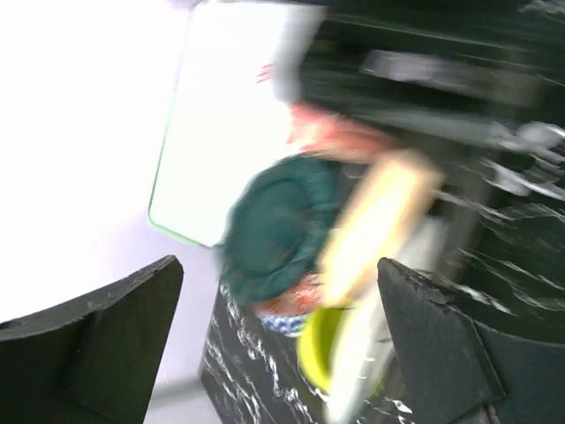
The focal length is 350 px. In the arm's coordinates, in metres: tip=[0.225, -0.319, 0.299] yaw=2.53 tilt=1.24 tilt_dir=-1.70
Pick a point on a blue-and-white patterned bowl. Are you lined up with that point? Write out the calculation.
Blue-and-white patterned bowl: at (289, 326)
Spot straight below the gripper: (525, 262)
Error right in the image ≈ -0.221 m
Error up in the image ≈ -0.082 m
Image right, in the arm's axes = (cos(yaw), sin(yaw)) = (cos(2.53), sin(2.53)) = (-0.819, 0.574)
Image up, in the arm's axes = (-sin(yaw), cos(yaw)) = (-0.574, -0.819)
Move = error right · image right + error up · image up = -0.221 · (-0.819, 0.574) + (-0.082) · (-0.574, -0.819) = (0.228, -0.060) m
Target = tip + move = (0.225, -0.319) + (0.228, -0.060) = (0.453, -0.379) m
Distance to move = √(0.228² + (-0.060)²) = 0.236 m
Lined up (within 0.02 m)? 0.236 ≥ 0.02, so no
